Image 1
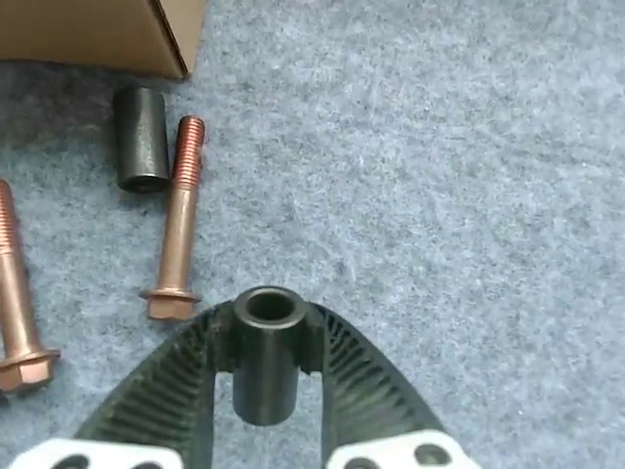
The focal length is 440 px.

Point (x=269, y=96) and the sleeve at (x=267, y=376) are 4 in apart.
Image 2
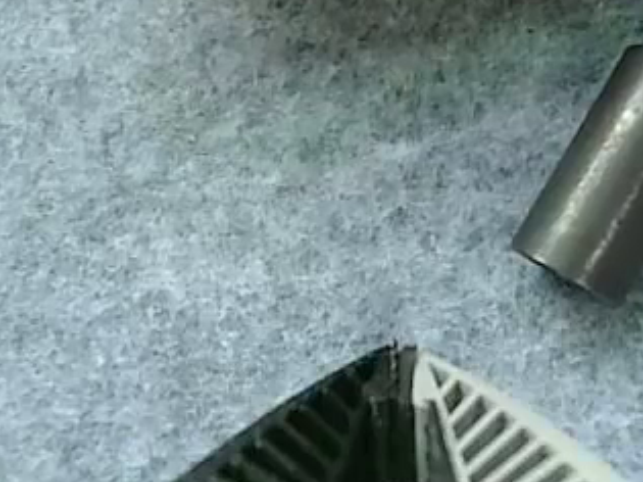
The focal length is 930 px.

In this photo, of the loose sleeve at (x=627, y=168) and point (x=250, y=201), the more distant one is point (x=250, y=201).
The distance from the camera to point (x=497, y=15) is 5 in.
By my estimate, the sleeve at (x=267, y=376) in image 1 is 4 in from the camera.
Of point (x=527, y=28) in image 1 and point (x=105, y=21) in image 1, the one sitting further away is point (x=527, y=28) in image 1.
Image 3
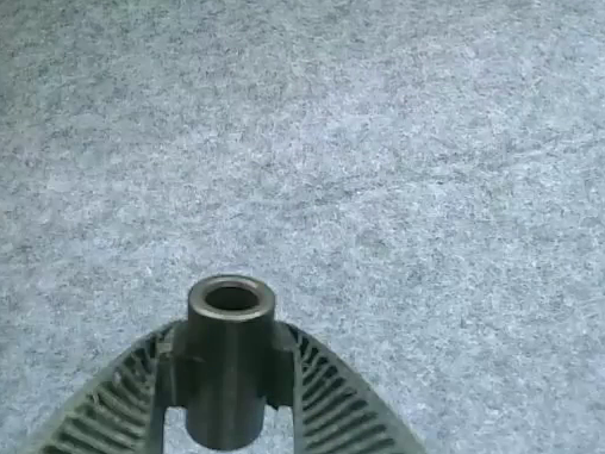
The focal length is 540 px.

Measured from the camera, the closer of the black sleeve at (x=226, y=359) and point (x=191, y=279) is the black sleeve at (x=226, y=359).
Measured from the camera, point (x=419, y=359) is 7 in away.
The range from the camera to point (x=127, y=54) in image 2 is 6 in.
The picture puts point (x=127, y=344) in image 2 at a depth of 6 in.
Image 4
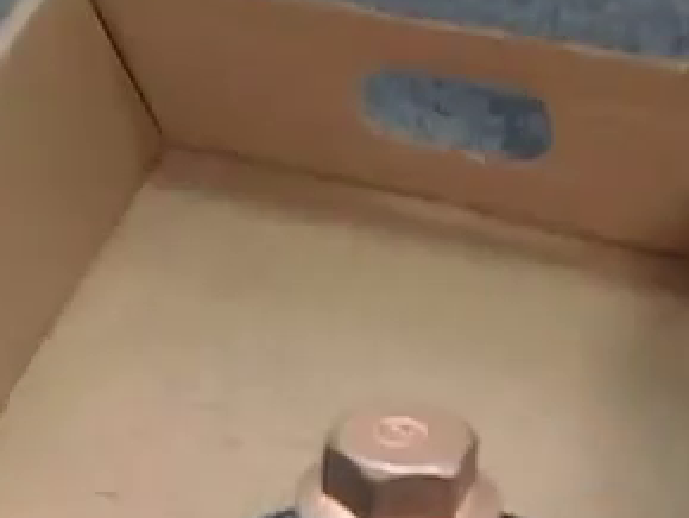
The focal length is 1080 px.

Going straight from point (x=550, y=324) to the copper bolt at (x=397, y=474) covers 7 in.
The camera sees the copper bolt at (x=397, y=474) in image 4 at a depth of 4 in.
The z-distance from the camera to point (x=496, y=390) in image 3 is 7 in.
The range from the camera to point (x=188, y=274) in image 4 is 12 in.
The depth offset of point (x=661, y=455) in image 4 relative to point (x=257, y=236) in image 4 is -2 in.
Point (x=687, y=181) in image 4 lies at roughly 10 in from the camera.
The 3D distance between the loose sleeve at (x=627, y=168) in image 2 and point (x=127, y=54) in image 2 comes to 3 in.
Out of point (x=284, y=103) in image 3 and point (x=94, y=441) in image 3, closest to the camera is point (x=94, y=441) in image 3.
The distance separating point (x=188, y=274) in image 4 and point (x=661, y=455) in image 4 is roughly 5 in.
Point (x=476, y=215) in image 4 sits 11 in from the camera.
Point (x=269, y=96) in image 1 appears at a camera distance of 7 in.
